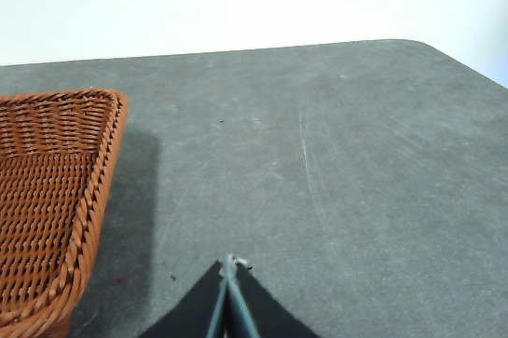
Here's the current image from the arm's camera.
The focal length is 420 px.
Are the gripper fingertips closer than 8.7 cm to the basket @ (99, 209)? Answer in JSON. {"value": false}
